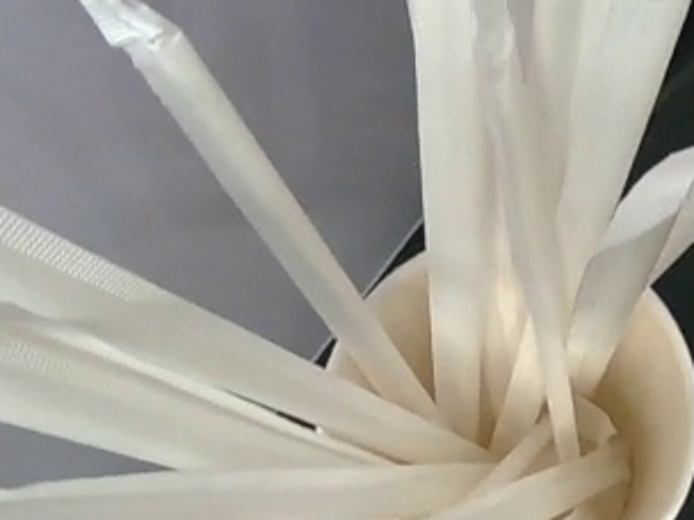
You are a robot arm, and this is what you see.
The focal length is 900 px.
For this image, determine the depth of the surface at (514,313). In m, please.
Approx. 0.195 m

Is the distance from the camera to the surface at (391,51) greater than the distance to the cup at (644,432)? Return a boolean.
True

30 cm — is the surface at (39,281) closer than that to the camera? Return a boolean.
True

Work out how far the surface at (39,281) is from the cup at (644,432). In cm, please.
Approx. 14.3 cm

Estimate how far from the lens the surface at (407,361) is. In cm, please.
Approx. 22.5 cm

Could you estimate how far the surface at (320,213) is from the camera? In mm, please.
Approx. 328 mm

